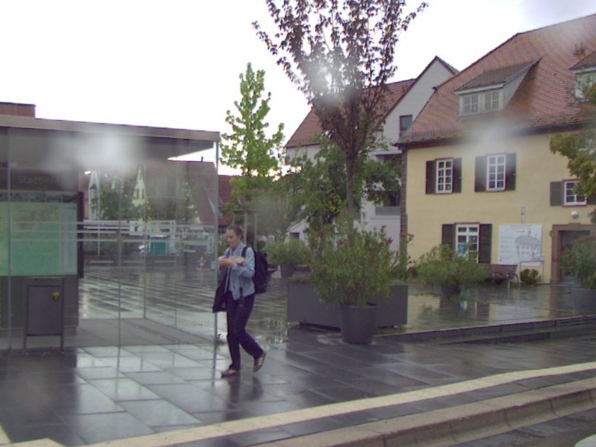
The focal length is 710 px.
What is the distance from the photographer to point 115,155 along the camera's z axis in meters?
10.2

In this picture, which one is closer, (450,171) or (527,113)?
(527,113)

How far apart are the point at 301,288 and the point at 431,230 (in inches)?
957

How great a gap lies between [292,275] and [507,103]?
24526 millimetres

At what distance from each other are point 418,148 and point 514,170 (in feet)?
17.1

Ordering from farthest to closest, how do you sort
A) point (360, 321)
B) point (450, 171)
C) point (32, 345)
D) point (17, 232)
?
point (450, 171), point (360, 321), point (17, 232), point (32, 345)

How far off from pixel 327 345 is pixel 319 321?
2.11m

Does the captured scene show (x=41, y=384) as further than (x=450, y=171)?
No

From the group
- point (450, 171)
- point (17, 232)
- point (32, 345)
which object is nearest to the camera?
point (32, 345)

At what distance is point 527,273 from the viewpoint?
3147cm

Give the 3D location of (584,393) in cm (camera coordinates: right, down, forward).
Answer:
(323, 189, 865)

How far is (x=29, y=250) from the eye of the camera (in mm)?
9942

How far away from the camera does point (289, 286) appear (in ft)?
41.9

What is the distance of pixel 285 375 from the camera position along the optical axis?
800 cm

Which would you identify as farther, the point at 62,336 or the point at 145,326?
the point at 145,326

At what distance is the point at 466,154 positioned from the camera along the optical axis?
1369 inches

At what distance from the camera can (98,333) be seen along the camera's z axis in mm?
10293

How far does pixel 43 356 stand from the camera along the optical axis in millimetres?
8208

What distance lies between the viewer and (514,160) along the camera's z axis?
33043mm

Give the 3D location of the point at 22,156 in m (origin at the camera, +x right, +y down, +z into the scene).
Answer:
(-3.92, -0.93, 9.82)

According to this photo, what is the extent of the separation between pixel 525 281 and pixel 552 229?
2.44 meters

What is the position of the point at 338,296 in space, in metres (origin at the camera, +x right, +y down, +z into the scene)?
(0.59, 1.07, 10.86)

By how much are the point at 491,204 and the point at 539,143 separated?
322 cm
